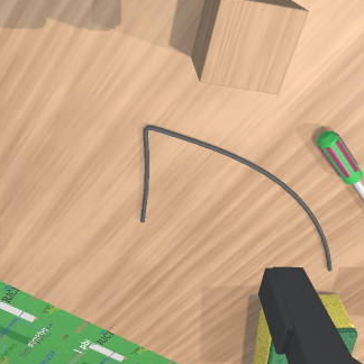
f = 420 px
To center on the screwdriver, the arm must translate right.
The lateral offset of the cube at (246, 38) from the gripper fingertips is 5.5 cm to the right.
The remaining forward travel before the fingers are even with the screwdriver is 14.1 cm.
Depth-wise, along the approach, the cube at (246, 38) lies in front of the fingers by 11.8 cm.
